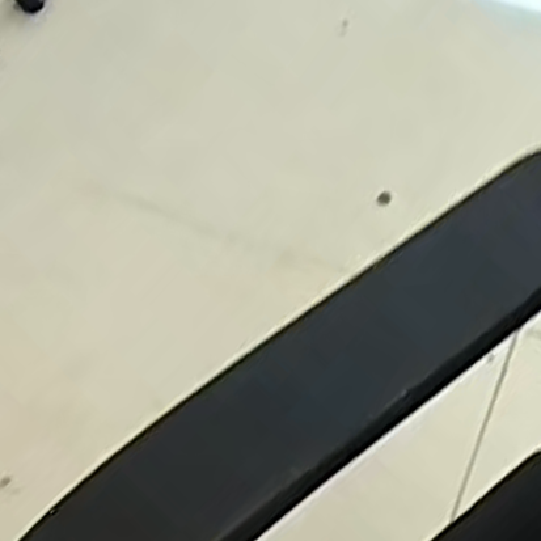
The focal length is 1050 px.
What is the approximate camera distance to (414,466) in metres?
1.11

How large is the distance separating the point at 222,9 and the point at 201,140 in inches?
9.81

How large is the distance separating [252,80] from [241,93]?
0.03 metres

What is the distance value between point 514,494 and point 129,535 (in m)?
0.30

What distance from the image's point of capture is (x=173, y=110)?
1.34 metres

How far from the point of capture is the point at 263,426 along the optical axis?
29.4cm

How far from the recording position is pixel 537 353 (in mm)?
1109

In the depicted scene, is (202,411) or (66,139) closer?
(202,411)

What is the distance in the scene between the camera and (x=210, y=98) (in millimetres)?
1351

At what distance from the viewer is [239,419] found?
296mm

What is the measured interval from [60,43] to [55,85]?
7.9 centimetres

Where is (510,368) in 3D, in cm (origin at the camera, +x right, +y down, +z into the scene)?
(24.9, 10.3, 110.6)

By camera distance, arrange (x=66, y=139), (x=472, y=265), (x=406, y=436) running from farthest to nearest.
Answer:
(x=66, y=139)
(x=406, y=436)
(x=472, y=265)

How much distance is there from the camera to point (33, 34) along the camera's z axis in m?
1.41

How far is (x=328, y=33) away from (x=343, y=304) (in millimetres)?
1157

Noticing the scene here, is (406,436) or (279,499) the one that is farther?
(406,436)

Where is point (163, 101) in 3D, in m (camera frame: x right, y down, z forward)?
(-0.136, -0.212, 1.347)

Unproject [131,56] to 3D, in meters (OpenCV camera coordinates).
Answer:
(-0.182, -0.277, 1.397)

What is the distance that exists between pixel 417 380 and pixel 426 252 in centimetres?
4.9

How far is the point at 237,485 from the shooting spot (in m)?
0.28

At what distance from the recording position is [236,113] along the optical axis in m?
1.33

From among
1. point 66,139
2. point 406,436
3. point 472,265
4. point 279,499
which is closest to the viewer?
point 279,499
